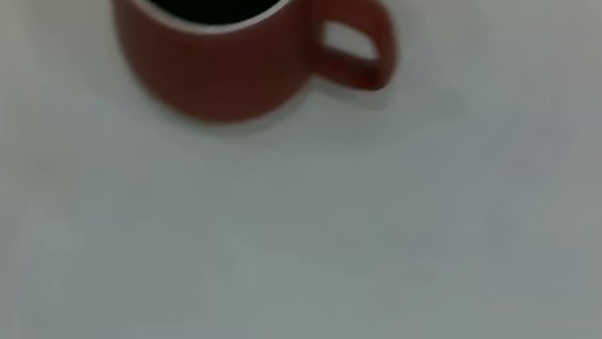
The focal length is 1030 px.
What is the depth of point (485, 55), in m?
0.50
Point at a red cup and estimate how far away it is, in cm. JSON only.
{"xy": [232, 72], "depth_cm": 42.3}
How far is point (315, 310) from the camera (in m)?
0.47
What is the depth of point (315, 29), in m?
0.44
